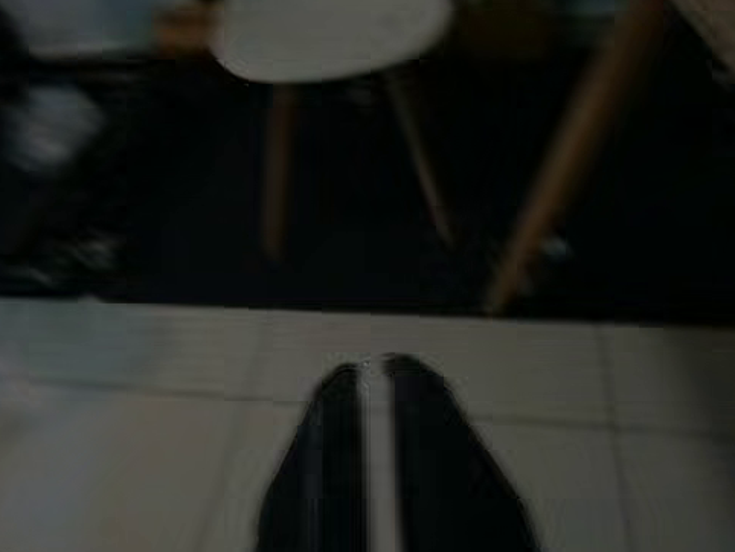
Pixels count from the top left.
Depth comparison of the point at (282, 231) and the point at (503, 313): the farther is the point at (282, 231).
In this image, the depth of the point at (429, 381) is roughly 3.6 inches.
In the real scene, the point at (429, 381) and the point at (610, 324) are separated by 37.4 inches, point to point.
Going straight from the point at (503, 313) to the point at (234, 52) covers 22.5 inches.
